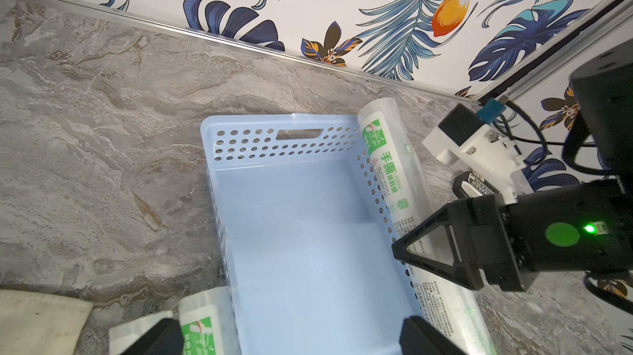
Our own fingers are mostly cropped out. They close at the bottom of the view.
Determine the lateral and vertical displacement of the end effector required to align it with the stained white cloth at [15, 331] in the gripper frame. The gripper should go 22.1 cm left and 8.9 cm down.
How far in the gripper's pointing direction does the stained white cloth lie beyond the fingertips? That'd be 6.4 cm.
